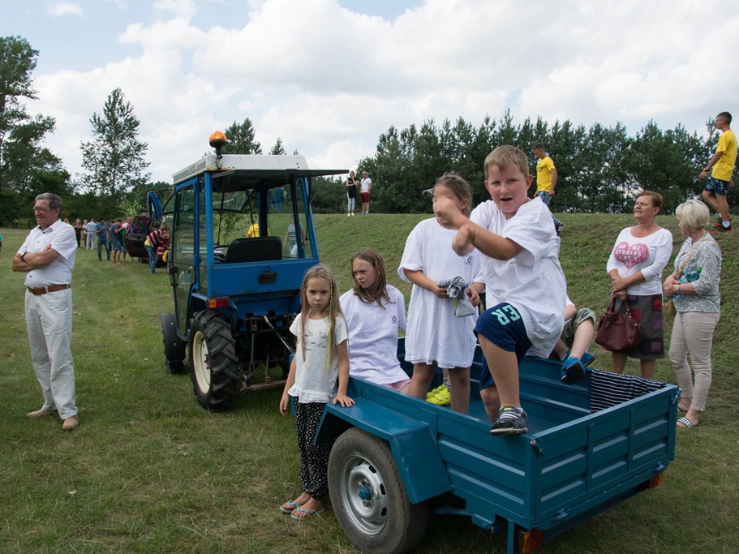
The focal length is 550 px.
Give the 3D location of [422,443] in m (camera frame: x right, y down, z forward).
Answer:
(0.25, 0.80, 2.65)

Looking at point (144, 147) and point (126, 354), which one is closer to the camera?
point (126, 354)

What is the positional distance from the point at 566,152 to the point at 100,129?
161 feet

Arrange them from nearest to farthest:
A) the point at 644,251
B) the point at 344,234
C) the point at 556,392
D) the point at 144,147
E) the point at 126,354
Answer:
the point at 556,392
the point at 644,251
the point at 126,354
the point at 344,234
the point at 144,147

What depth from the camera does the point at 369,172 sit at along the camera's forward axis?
48.7m

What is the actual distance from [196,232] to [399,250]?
8.78 m

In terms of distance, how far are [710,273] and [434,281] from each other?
275 centimetres

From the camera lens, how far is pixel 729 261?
8.03 meters

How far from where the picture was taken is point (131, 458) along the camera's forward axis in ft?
13.7

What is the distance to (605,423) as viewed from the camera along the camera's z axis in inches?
99.2

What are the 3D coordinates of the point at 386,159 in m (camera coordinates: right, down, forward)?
(1.52, -10.57, 49.35)

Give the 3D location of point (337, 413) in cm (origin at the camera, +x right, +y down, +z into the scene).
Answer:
(-18, 77, 308)

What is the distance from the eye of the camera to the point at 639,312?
15.0ft

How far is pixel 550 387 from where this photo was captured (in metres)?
3.67

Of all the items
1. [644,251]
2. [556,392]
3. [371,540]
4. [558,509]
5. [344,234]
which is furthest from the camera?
[344,234]

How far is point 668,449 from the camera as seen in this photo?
9.62ft

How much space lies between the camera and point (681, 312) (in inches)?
184

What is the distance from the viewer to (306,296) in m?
3.42

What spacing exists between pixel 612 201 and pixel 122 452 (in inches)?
1885

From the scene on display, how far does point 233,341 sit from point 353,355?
1656 millimetres

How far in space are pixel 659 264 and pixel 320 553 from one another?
342 centimetres

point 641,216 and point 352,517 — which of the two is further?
point 641,216

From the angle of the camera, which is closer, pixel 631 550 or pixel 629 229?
pixel 631 550
